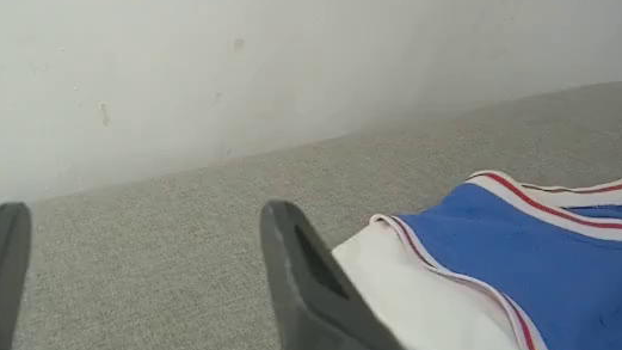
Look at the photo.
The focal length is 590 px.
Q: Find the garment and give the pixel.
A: 610,277
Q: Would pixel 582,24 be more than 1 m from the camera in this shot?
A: no
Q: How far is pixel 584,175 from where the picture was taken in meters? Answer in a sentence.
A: That's 0.455 m.
